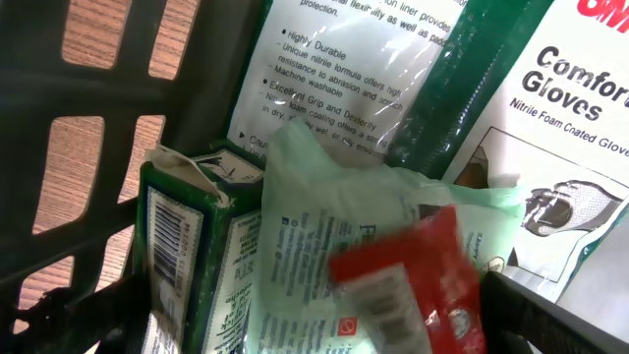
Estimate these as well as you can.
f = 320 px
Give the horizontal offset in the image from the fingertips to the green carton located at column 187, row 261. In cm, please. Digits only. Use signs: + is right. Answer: -2.8
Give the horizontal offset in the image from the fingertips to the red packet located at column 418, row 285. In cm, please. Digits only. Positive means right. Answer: 2.4
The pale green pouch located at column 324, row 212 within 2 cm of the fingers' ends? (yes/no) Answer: no
